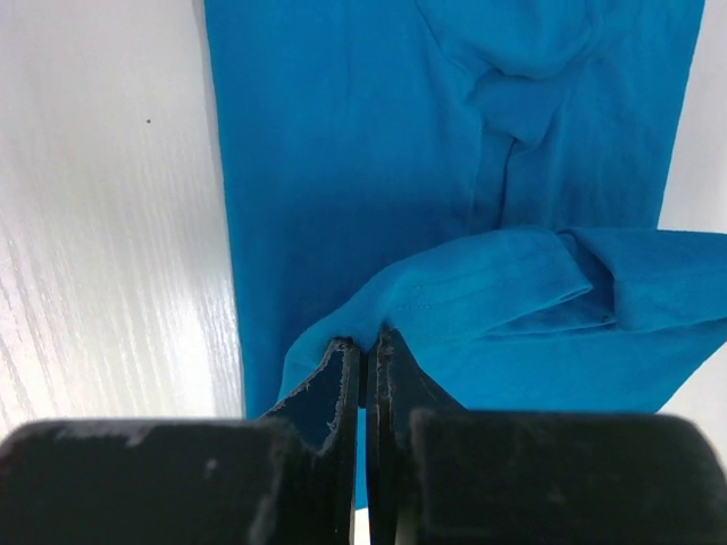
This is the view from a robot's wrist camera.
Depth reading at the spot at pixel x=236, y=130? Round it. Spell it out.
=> Eighteen centimetres.
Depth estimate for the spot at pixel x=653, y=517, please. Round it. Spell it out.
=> Three centimetres.
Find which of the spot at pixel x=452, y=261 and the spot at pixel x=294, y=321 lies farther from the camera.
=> The spot at pixel x=294, y=321.
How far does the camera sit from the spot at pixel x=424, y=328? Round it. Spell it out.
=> Fifteen centimetres.
